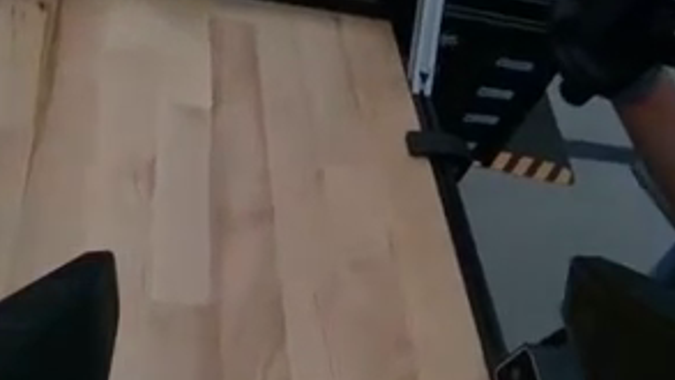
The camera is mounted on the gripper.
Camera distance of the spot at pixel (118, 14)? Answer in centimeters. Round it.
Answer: 67
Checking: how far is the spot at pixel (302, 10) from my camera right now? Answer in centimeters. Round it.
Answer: 77
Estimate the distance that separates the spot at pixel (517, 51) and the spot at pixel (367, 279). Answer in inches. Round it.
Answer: 16
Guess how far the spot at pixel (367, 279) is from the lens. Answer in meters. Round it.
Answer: 0.57
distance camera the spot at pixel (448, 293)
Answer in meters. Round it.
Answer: 0.59
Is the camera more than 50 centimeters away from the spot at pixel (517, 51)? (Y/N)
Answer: Y
